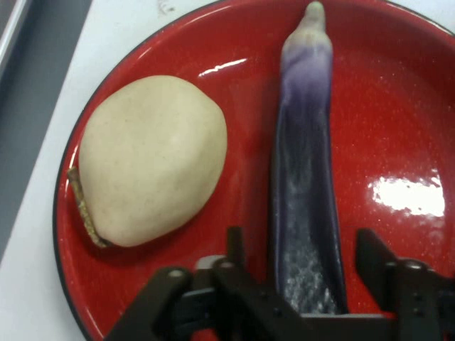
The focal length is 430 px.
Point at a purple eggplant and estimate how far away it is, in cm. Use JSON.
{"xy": [308, 277], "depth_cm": 20.1}
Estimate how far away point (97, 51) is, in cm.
29.7
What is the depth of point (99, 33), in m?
0.303
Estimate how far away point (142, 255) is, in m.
0.233
